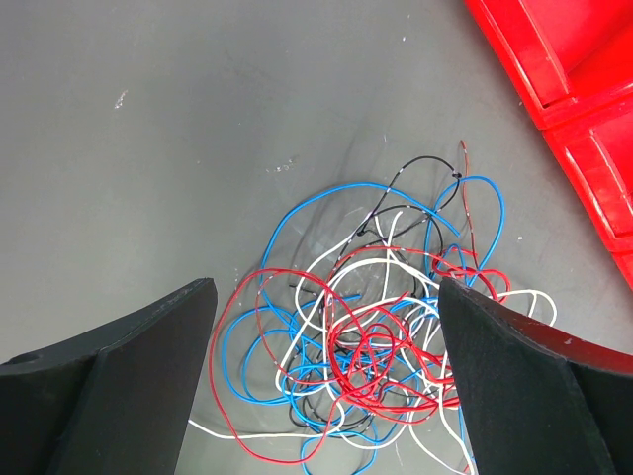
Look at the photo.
Prompt: the depth at point (326, 232)? Report lengths in mm.
Response: 284 mm.

Prompt: Where along the depth axis is point (461, 48), counting from the camera? Report lengths in mm.
Response: 276 mm.

Prompt: the depth at point (320, 76)? Report lengths in mm.
Response: 261 mm.

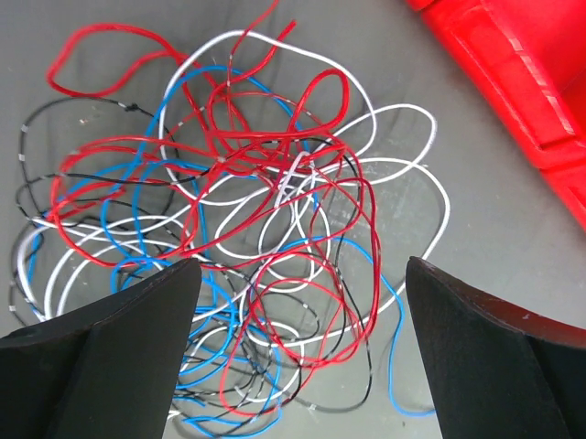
Prompt: the depth at point (183, 54)? Report lengths in mm.
Response: 190 mm.

Prompt: Where along the depth axis is point (350, 344), counting from the camera? Report lengths in mm.
Response: 276 mm.

Prompt: the depth at point (531, 157)? Report lengths in mm.
Response: 215 mm.

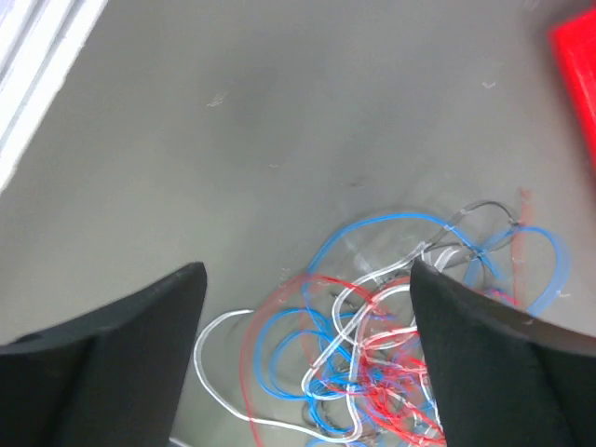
Prompt: the depth at point (548, 54)? Report lengths in mm.
Response: 256 mm.

Prompt: Where along the depth axis is point (338, 60), counting from the camera? Report lengths in mm.
Response: 249 mm.

Prompt: the depth at point (353, 39)? Report lengths in mm.
Response: 247 mm.

